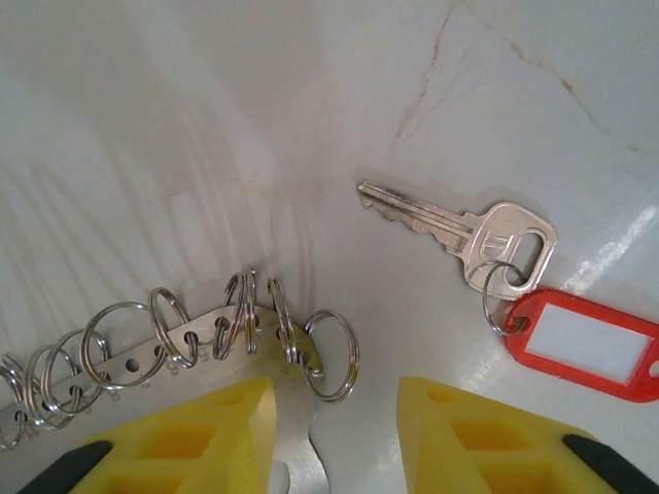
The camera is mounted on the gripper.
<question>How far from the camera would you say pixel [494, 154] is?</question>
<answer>4.1 inches</answer>
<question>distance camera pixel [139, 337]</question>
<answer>4.7 inches</answer>
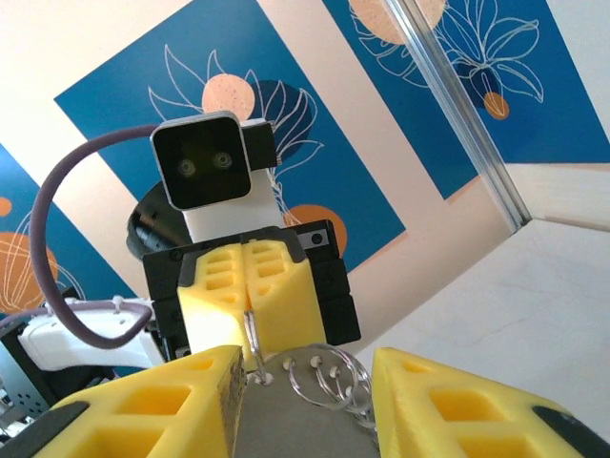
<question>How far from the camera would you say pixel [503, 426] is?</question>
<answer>2.3 inches</answer>
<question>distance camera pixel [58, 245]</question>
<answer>28.0 inches</answer>
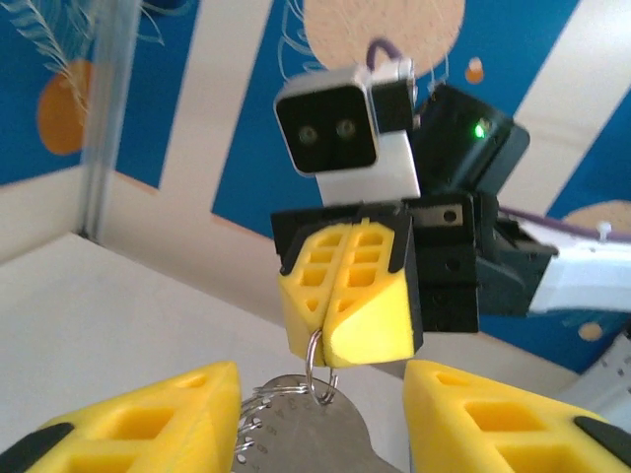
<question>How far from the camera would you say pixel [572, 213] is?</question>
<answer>24.8 inches</answer>
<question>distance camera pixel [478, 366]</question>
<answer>29.9 inches</answer>
